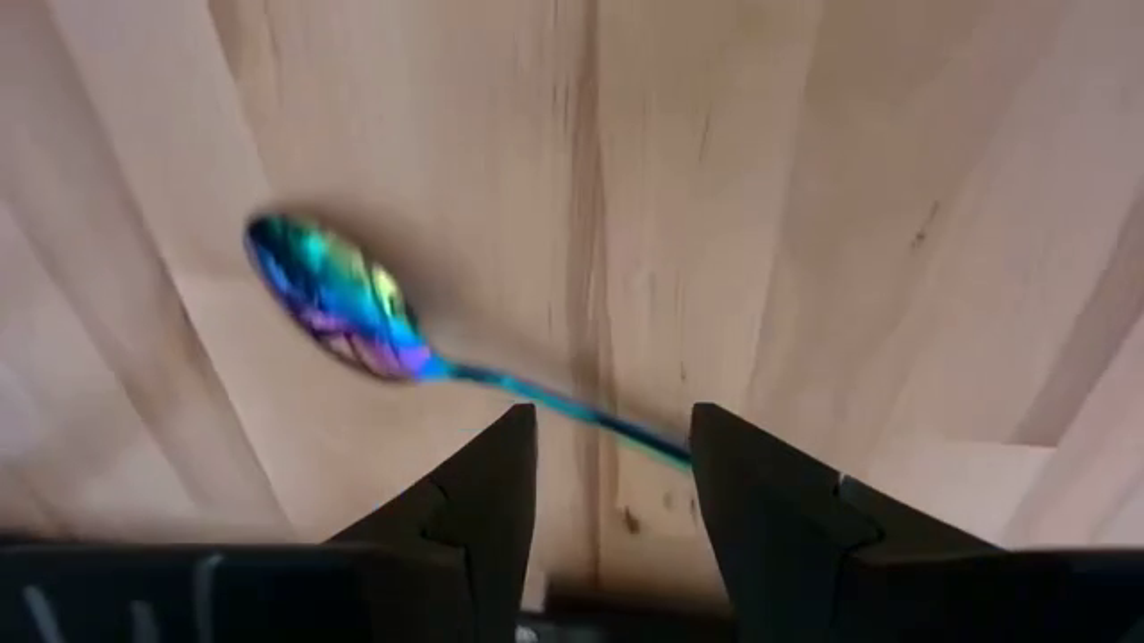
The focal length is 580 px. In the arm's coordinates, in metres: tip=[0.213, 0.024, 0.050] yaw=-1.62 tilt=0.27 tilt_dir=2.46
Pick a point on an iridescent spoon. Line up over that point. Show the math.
Iridescent spoon: pixel (335, 288)
Going straight down, the gripper lands at: (642, 275)
Offset right in the picture ≈ -0.083 m
Offset up in the picture ≈ -0.002 m
Picture right, in the arm's axes = (cos(yaw), sin(yaw)) = (cos(-1.62), sin(-1.62)) = (-0.049, -0.999)
Picture up, in the arm's axes = (-sin(yaw), cos(yaw)) = (0.999, -0.049)
Move = offset right × picture right + offset up × picture up = -0.083 × (-0.049, -0.999) + (-0.002) × (0.999, -0.049) = (0.002, 0.083) m
Target = tip + move = (0.213, 0.024) + (0.002, 0.083) = (0.215, 0.107) m
Distance to move = √(0.002² + 0.083²) = 0.083 m
Lined up already (within 0.02 m)? 0.083 ≥ 0.02, so no
